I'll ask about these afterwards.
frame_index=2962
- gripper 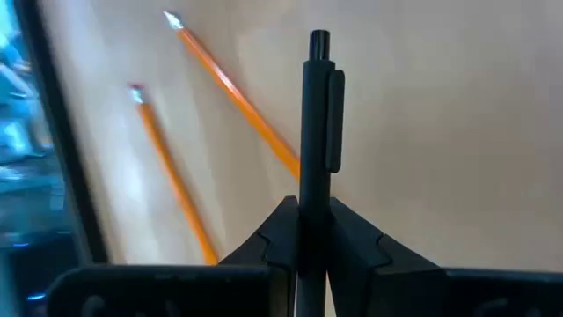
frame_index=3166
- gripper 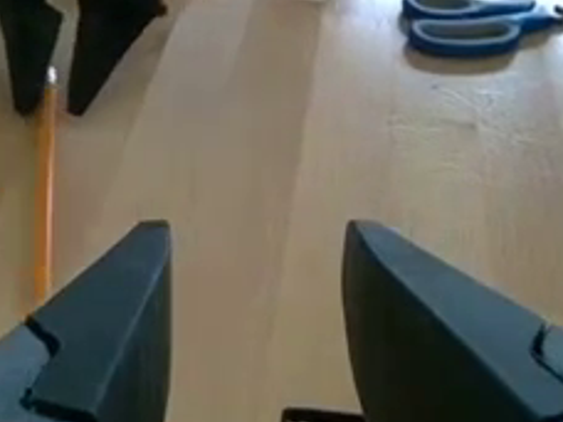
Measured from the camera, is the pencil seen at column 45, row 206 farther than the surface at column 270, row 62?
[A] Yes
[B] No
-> [B] No
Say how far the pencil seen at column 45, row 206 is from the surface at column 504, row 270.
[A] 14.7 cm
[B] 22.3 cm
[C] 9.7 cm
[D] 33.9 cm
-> [B] 22.3 cm
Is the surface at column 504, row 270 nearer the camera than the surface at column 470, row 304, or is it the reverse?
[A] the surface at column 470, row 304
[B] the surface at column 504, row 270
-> [A] the surface at column 470, row 304
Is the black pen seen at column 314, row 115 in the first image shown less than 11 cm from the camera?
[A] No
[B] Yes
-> [B] Yes
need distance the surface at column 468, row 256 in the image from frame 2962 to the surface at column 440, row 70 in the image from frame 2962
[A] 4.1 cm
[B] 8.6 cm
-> [B] 8.6 cm
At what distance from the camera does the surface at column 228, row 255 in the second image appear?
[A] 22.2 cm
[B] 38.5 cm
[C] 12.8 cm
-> [B] 38.5 cm
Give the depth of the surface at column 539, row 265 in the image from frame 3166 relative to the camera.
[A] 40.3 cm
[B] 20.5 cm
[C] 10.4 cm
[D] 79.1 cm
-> [A] 40.3 cm
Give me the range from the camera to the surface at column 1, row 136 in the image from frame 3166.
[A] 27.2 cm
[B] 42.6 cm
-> [B] 42.6 cm
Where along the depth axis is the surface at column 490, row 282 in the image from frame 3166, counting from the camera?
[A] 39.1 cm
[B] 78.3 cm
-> [A] 39.1 cm
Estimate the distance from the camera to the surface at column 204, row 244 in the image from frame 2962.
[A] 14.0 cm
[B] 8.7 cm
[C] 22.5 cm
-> [C] 22.5 cm
